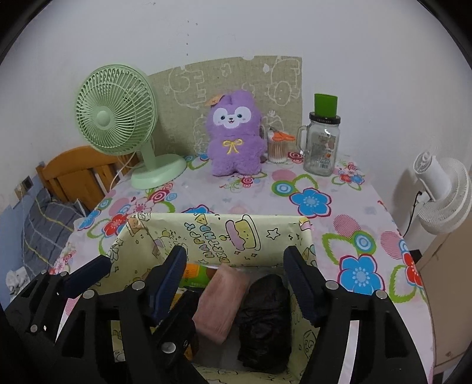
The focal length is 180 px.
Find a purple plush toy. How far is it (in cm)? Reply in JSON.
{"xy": [236, 147], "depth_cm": 39.0}
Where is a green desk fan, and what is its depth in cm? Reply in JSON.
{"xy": [115, 107], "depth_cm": 26.0}
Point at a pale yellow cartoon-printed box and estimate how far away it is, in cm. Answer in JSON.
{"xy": [238, 240], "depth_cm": 18.5}
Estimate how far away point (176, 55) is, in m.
0.36
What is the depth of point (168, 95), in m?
0.44
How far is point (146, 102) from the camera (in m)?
0.28
